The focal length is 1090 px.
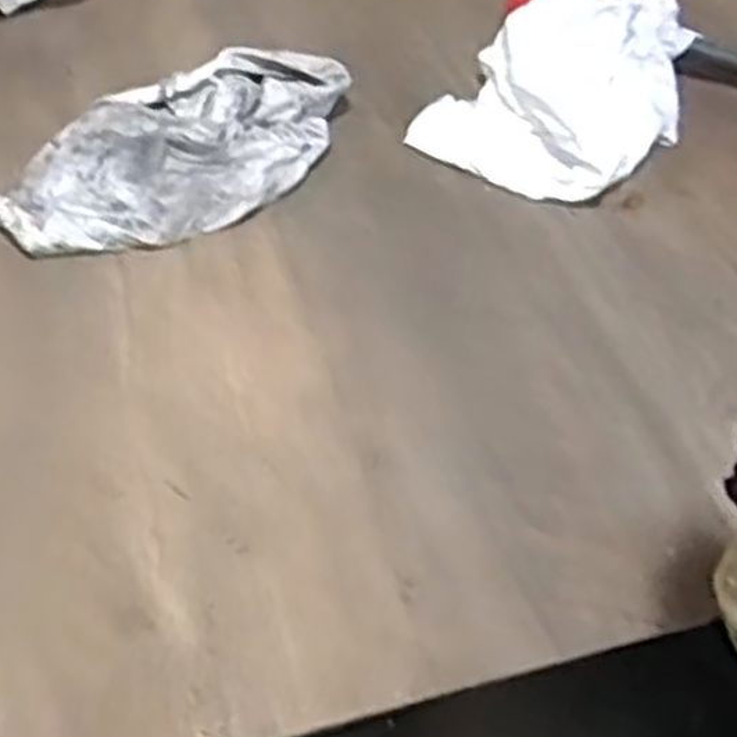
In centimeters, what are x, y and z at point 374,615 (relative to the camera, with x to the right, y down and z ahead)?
(0.2, 11.5, 52.3)

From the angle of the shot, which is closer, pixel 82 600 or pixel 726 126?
pixel 82 600

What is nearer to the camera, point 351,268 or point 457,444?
point 457,444

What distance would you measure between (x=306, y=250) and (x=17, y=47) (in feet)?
1.106

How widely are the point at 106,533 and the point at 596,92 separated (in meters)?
0.446

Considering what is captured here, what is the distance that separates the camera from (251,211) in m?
0.706

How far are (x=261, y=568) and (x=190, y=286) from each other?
208mm

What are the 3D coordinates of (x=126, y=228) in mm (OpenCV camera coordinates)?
(-150, -88, 674)

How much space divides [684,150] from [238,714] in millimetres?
552

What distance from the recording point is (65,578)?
0.519 m

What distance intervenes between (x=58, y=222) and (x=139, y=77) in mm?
213

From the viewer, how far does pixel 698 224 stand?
2.512 ft

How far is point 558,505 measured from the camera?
0.580 m

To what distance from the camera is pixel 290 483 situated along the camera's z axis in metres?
0.568

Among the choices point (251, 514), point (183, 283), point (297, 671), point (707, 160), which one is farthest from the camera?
point (707, 160)

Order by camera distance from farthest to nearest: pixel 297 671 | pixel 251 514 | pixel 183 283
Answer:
1. pixel 183 283
2. pixel 251 514
3. pixel 297 671

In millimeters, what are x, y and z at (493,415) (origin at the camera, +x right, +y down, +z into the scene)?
(70, 26, 617)

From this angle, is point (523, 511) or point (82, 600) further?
point (523, 511)

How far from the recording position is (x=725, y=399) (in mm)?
659

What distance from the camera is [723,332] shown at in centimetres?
69.7

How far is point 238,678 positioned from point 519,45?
1.613ft

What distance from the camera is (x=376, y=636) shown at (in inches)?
20.30

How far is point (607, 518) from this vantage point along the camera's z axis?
57.8 cm
